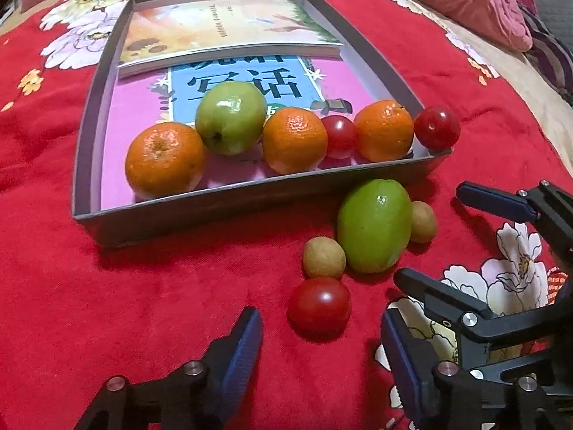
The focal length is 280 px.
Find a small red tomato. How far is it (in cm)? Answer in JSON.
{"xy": [318, 311], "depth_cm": 12.6}
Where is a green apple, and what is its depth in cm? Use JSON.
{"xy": [233, 110], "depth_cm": 12.0}
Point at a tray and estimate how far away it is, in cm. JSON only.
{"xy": [120, 223], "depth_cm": 9.9}
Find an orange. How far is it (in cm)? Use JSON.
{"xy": [293, 135], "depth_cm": 13.1}
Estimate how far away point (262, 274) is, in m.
0.137
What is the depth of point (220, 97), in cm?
12.0
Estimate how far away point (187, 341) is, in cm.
11.2
